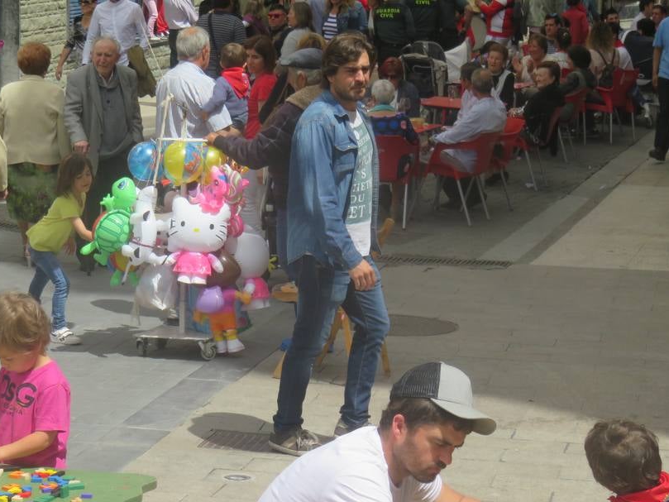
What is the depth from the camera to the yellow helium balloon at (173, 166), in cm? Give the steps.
Opposite edges: (175, 141), (173, 184)
True span across the view ≈ 27.4 cm
Apparent span = sqrt((175 - 173)^2 + (184 - 141)^2) = 43 px
Focal length ≈ 1490 px
Depth = focal length * true span / apparent span = 1490 * 27.4 / 43 = 949.4 cm
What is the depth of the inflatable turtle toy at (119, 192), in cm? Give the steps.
Opposite edges: (100, 202), (135, 201)
True span across the view ≈ 23.3 cm
Apparent span = sqrt((135 - 100)^2 + (202 - 201)^2) = 35 px
Depth = focal length * true span / apparent span = 1490 * 23.3 / 35 = 991.9 cm
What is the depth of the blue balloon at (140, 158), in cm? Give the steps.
Opposite edges: (143, 141), (143, 182)
True span across the view ≈ 27.3 cm
Apparent span = 182 - 141 = 41 px
Depth = focal length * true span / apparent span = 1490 * 27.3 / 41 = 992.1 cm
